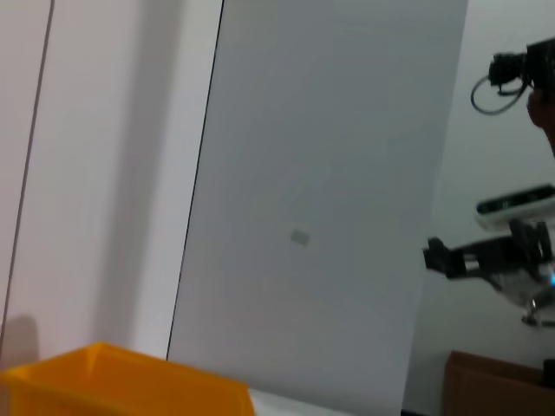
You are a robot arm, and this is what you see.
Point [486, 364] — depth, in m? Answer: 2.67m
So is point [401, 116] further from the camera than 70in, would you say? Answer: no
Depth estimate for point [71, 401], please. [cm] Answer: 45cm
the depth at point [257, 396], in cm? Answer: 84cm
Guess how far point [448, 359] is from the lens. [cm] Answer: 267cm
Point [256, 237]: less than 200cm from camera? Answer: yes
